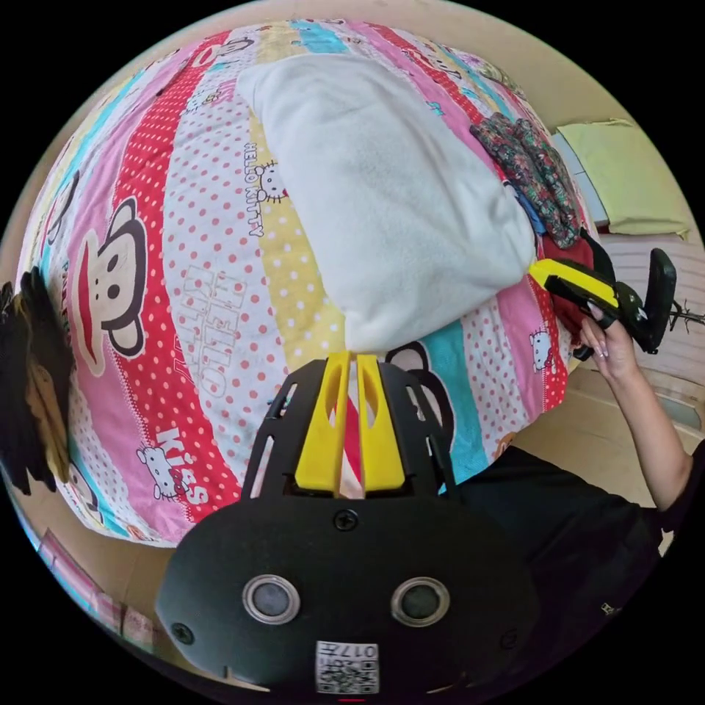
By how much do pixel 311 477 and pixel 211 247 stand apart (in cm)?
22.4

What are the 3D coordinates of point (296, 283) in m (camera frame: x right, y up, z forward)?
(-0.059, 0.077, 0.194)

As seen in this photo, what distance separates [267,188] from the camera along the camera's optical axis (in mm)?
164

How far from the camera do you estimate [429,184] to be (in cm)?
12.1

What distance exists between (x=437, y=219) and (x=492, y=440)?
30.9 cm

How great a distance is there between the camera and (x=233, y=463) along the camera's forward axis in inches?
7.68

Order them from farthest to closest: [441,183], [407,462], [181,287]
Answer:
1. [181,287]
2. [441,183]
3. [407,462]

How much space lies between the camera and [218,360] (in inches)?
7.27

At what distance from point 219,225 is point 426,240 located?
7.86 inches

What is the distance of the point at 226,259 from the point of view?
6.63 inches

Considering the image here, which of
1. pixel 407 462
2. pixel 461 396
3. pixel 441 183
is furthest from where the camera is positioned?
pixel 461 396

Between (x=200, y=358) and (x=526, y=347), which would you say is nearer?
(x=200, y=358)

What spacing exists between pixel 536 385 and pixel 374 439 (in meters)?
0.412

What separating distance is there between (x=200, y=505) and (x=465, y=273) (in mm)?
408

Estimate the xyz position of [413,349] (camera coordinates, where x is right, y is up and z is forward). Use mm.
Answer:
(68, 12, 236)

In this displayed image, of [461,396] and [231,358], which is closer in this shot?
[231,358]

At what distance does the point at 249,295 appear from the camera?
0.182m

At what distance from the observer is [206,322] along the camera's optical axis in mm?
174

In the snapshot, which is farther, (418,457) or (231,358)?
(231,358)

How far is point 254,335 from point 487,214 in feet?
0.840

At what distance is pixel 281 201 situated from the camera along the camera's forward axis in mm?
172

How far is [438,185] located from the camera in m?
0.124

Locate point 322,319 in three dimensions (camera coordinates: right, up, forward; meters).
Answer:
(-0.033, 0.042, 0.209)
